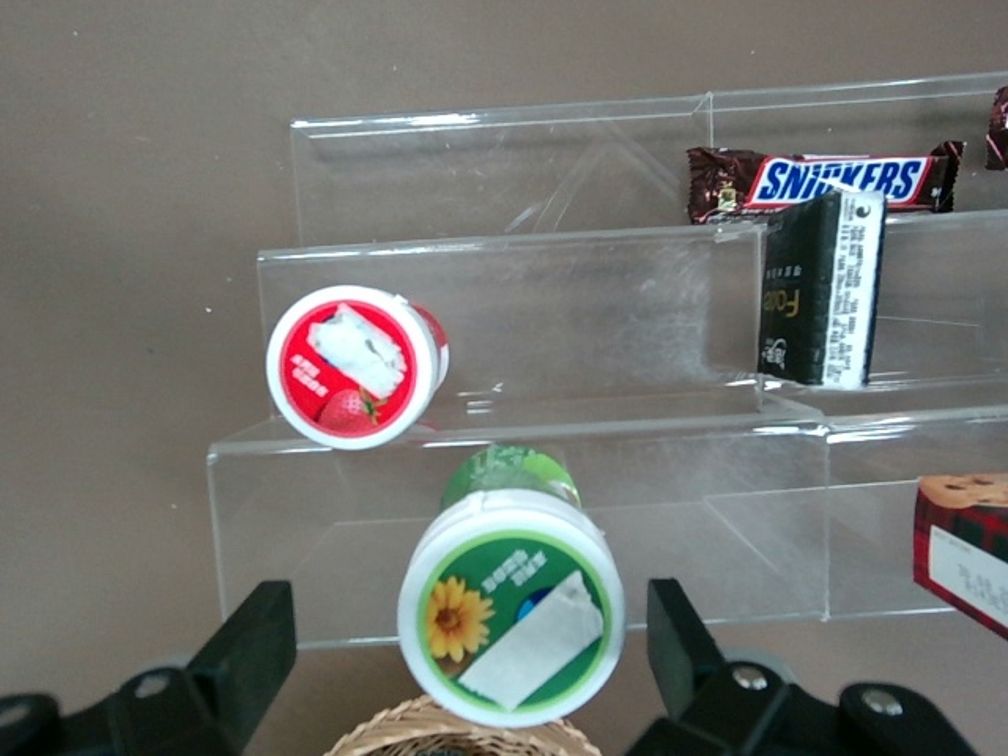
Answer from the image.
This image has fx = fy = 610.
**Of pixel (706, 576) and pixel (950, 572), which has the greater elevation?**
pixel (950, 572)

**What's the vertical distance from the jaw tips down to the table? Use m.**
0.219 m

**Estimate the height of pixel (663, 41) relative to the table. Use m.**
0.000 m

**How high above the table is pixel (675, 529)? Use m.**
0.140 m

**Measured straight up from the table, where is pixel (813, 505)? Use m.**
0.142 m

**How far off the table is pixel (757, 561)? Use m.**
0.144 m

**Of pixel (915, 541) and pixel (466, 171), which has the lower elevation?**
pixel (466, 171)

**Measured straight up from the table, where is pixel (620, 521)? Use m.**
0.138 m

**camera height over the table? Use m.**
0.369 m

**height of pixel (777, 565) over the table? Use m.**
0.145 m

